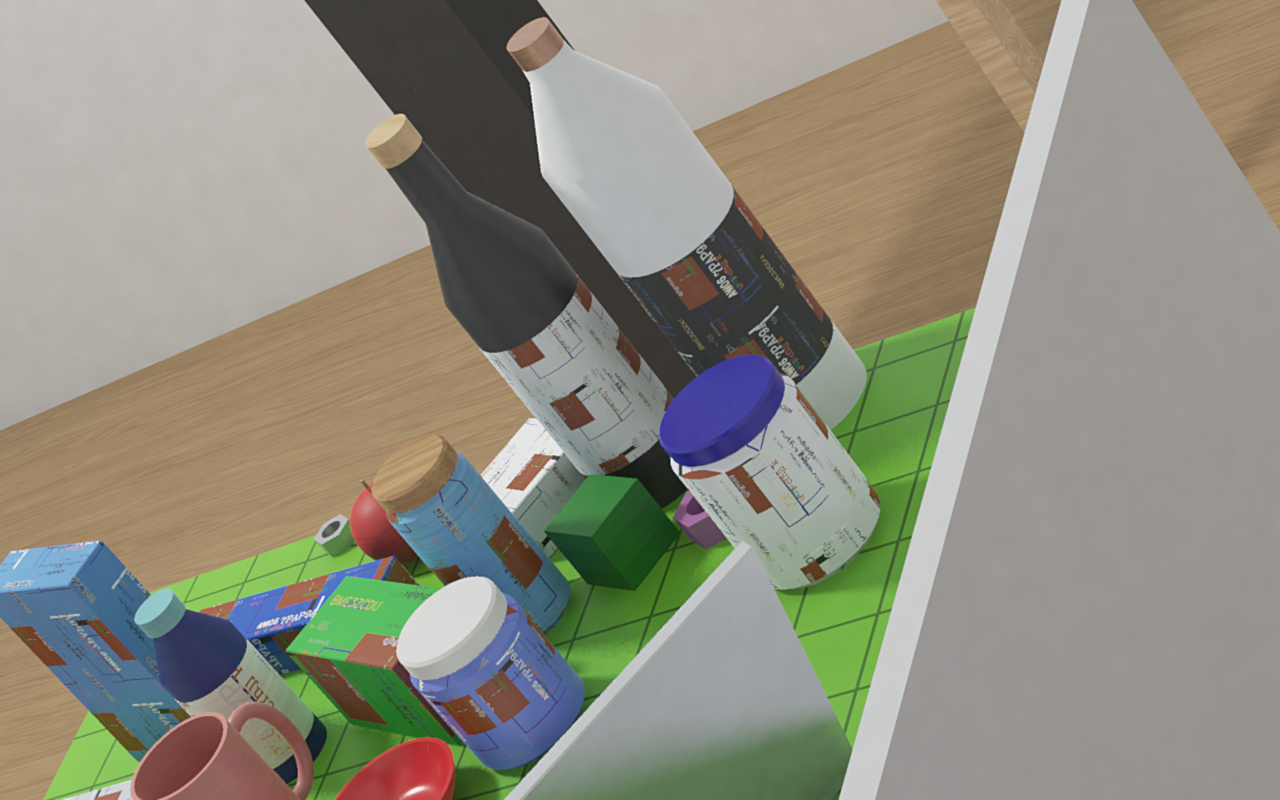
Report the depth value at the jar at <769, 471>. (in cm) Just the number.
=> 188
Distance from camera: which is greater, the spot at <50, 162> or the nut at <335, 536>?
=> spot at <50, 162>
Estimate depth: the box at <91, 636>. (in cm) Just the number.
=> 214
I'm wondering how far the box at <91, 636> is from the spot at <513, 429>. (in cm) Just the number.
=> 225
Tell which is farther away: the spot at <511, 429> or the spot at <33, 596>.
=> spot at <511, 429>
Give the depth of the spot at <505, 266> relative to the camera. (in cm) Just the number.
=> 200
